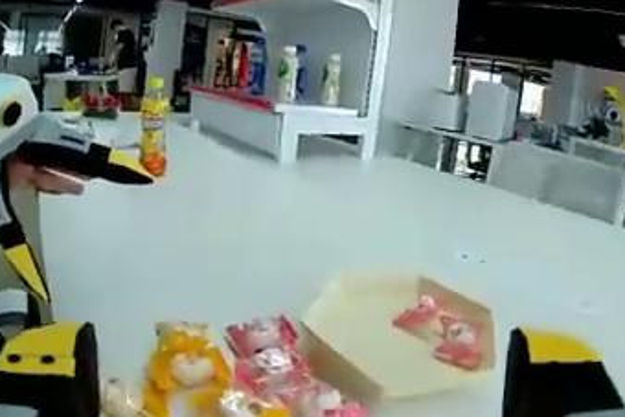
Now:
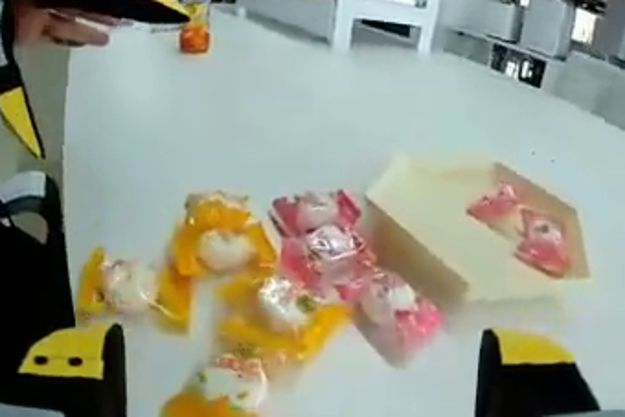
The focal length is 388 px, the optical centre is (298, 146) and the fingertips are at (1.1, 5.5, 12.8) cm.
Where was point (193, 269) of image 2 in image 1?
[168, 384]
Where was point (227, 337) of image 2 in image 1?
out of view
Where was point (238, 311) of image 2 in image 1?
[205, 414]
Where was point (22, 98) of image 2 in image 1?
[28, 252]
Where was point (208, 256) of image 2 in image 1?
[179, 375]
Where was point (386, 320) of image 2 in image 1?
out of view
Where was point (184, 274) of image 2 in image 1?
[162, 388]
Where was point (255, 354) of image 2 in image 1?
out of view
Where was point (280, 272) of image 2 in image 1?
[235, 386]
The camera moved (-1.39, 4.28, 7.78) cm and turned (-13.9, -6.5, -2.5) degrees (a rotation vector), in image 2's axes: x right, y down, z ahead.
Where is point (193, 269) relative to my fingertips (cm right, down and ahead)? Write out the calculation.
Same point in image 1: (168, 384)
Lens distortion: too large to triangulate
Depth ~ 22.4 cm
Right of the camera ~ -6.4 cm
Down from the camera ~ 7.6 cm
Offset = (right, down, depth) - fingertips = (-6.4, 7.6, 22.4) - (1.1, 5.5, 12.8) = (-7.5, 2.1, 9.6) cm
Is that point where the fingertips would close? no
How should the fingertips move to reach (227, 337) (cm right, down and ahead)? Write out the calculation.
Same point in image 1: out of view, so can't triangulate
Depth ~ 18.4 cm
Right of the camera ~ -3.8 cm
Down from the camera ~ 10.1 cm
Offset = (right, down, depth) - fingertips = (-3.8, 10.1, 18.4) - (1.1, 5.5, 12.8) = (-4.9, 4.6, 5.6) cm
Is that point where the fingertips would close? no
